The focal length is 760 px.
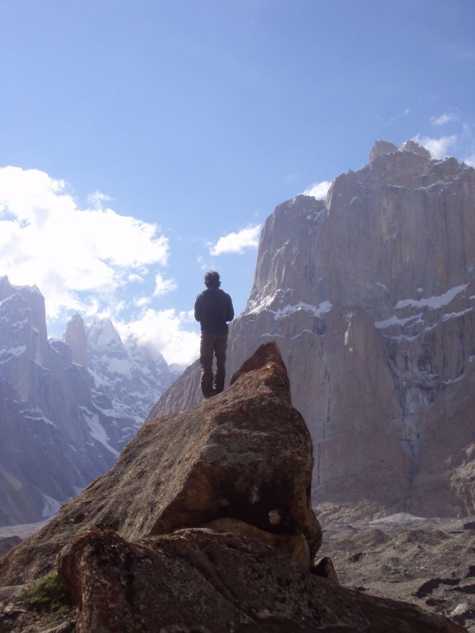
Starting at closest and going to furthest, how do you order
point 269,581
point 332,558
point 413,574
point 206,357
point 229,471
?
point 269,581 → point 229,471 → point 206,357 → point 413,574 → point 332,558

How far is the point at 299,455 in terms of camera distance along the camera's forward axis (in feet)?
25.1

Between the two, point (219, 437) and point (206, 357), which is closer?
point (219, 437)

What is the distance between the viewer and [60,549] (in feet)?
26.4

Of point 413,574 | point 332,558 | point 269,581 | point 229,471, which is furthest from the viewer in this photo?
point 332,558

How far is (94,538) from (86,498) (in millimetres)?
4065

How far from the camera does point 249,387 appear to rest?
9055 mm

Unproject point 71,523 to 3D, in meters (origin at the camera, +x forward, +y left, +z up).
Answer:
(8.80, 1.91, -2.38)

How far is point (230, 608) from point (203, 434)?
9.05 ft

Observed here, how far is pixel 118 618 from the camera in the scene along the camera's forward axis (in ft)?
16.2

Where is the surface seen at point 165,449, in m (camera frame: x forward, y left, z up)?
(9.20, 0.87, -1.60)

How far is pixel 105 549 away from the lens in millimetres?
5344

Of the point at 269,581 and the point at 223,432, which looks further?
the point at 223,432

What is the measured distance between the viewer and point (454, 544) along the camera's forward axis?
67438 millimetres

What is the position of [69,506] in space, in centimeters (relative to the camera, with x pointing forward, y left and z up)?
(926, 203, -231)

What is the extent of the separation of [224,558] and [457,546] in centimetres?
6627

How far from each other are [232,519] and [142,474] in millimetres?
2069

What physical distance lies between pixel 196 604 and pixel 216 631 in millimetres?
234

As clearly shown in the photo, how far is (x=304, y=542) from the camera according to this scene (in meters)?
7.41

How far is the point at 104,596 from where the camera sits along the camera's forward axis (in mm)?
5008

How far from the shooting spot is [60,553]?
589 centimetres

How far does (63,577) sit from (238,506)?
208 cm

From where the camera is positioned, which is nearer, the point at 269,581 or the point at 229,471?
the point at 269,581
